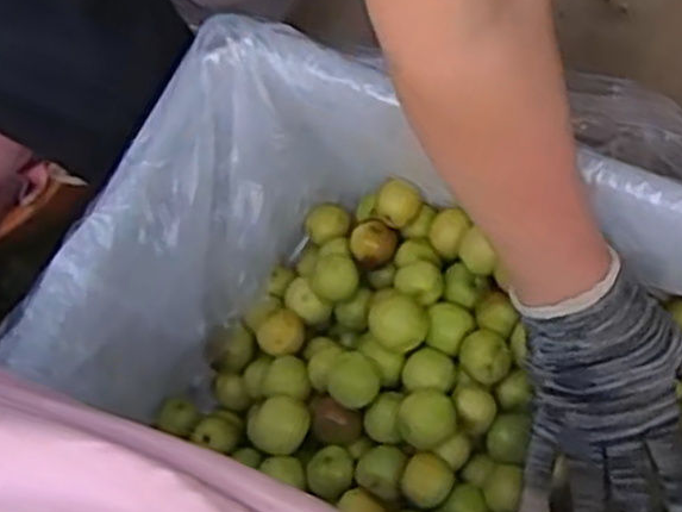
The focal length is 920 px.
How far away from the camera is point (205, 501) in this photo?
334mm

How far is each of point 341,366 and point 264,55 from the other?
0.617ft

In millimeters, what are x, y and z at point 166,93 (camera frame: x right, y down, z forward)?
(-97, -91, 538)

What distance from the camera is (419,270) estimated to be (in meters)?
0.589

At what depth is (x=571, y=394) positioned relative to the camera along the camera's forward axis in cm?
49.1

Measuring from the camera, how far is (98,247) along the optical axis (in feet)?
1.686

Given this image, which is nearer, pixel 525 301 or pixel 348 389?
pixel 525 301

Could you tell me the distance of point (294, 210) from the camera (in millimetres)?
611

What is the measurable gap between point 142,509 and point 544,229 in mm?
219

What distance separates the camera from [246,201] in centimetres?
56.1

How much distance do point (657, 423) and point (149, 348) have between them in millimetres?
303

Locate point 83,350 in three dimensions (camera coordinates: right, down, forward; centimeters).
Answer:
(-14.1, 5.3, 52.1)

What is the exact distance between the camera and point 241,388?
2.113 feet

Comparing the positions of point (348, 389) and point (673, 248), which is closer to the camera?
point (673, 248)

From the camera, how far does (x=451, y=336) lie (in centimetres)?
56.3

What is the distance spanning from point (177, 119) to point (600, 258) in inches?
9.71

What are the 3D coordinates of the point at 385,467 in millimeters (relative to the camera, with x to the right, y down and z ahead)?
(28, 128, 548)

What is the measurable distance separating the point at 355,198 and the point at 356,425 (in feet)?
0.522

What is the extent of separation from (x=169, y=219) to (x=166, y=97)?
7.0 centimetres

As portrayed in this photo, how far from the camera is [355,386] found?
0.554m
